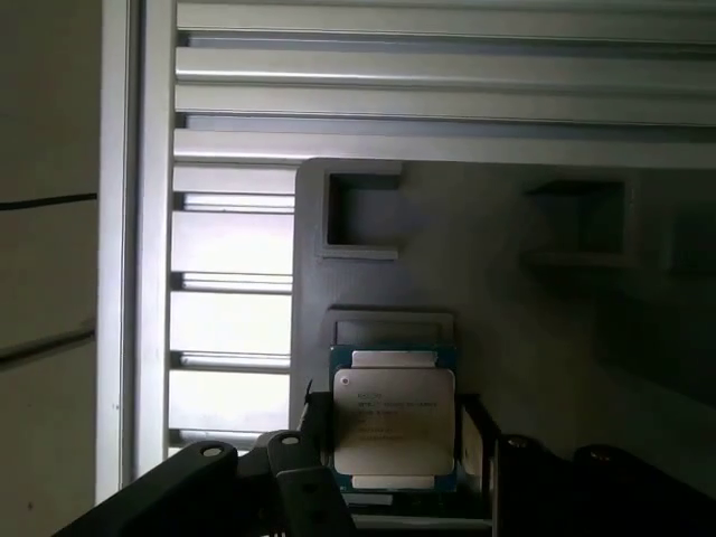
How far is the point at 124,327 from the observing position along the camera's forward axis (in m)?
0.220

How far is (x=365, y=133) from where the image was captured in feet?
0.707

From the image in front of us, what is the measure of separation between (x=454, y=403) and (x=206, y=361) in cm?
12.9

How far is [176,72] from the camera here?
0.215 metres

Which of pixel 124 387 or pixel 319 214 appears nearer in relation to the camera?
pixel 319 214

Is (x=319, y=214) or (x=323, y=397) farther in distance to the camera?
(x=319, y=214)

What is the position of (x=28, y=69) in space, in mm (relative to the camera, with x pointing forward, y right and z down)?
(1018, -769, -475)

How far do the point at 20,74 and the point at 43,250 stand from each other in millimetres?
410

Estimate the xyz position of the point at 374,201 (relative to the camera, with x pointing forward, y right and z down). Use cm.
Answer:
(21.0, 0.7, -3.4)

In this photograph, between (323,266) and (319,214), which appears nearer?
(319,214)

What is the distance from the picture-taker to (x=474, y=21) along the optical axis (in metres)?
0.212

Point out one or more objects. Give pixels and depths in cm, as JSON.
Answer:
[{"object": "cpu", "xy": [394, 416], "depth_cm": 15.3}]

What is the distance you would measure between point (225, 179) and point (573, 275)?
6.86 inches

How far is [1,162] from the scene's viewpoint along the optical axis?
1.021 m

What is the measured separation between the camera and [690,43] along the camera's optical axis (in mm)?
211

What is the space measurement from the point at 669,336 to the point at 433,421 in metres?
0.138

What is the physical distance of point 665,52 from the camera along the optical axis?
0.212 metres

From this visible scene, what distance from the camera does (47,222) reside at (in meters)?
1.027
